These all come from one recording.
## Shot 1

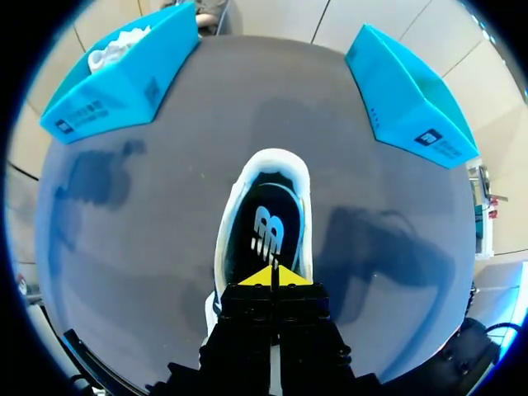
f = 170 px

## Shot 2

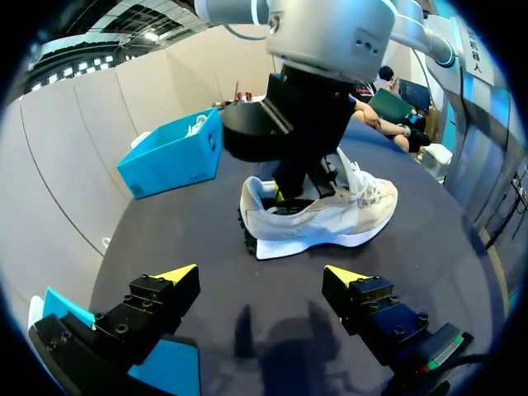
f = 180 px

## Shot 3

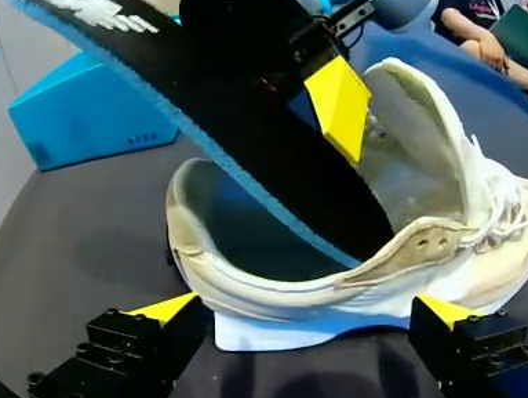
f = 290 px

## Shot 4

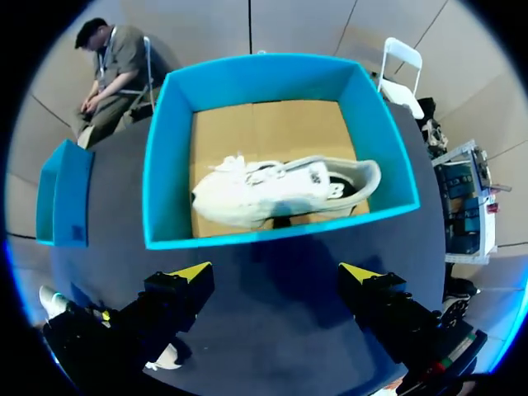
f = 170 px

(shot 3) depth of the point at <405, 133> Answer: Approx. 140 millimeters
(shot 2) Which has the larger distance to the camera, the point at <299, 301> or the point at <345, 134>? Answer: The point at <345, 134>
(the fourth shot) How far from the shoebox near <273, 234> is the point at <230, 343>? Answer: Approx. 293 millimeters
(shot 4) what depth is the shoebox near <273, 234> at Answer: Approx. 174 millimeters
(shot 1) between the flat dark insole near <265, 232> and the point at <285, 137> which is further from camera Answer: The point at <285, 137>
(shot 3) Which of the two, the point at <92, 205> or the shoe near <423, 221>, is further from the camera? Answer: The point at <92, 205>
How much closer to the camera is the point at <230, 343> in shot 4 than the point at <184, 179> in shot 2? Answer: 195 millimeters
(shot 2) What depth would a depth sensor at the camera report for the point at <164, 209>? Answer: Approx. 413 millimeters
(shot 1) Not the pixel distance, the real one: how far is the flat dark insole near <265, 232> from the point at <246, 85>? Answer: Approx. 267 millimeters
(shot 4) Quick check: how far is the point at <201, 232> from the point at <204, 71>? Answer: Approx. 300 millimeters
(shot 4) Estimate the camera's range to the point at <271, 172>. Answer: Approx. 231 millimeters
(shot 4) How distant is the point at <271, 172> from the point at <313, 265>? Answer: Approx. 189 millimeters
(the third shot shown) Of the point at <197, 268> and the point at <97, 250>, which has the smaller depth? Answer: The point at <197, 268>
